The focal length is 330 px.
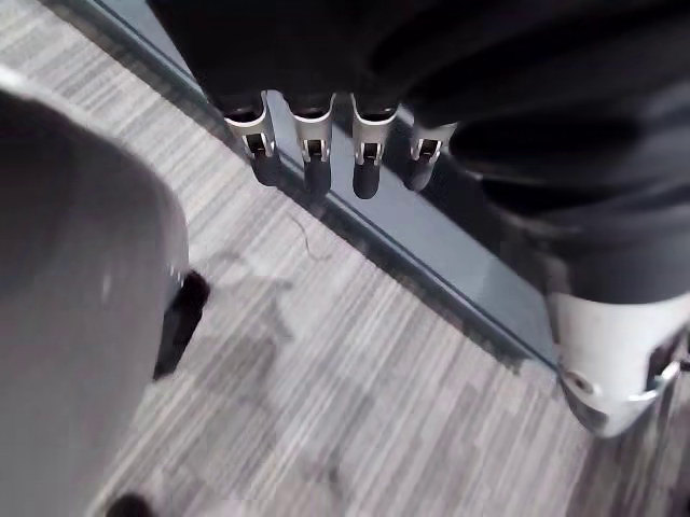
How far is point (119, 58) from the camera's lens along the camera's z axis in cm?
55.0

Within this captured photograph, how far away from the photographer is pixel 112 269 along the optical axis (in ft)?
0.618

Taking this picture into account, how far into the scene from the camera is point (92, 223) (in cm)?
17.6

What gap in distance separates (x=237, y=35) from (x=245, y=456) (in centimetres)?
57.7

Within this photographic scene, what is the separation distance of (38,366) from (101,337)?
34mm

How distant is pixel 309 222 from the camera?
60.4 centimetres

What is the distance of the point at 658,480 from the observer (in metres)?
0.728

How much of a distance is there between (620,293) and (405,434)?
1.907 ft

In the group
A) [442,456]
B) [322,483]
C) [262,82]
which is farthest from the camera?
[442,456]

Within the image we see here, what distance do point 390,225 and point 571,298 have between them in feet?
1.398

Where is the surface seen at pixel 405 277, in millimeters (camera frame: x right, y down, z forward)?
(101, 19, 640)

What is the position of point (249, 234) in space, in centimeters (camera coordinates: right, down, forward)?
(-18.3, -5.8, 56.9)

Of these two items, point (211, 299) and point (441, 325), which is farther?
point (441, 325)

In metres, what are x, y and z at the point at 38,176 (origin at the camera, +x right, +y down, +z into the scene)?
(-0.148, -0.043, 0.152)

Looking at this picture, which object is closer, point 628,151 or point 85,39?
point 628,151

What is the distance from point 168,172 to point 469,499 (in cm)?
77.5

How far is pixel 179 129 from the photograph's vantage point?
1.839ft

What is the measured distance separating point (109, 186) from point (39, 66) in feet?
1.817

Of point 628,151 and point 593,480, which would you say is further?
point 593,480

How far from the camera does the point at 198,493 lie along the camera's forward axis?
19.09 inches

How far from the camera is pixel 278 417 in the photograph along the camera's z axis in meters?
0.532

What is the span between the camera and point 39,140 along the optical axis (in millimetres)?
156

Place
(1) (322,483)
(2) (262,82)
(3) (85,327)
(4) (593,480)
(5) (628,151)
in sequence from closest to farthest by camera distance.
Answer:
(5) (628,151) < (2) (262,82) < (3) (85,327) < (1) (322,483) < (4) (593,480)
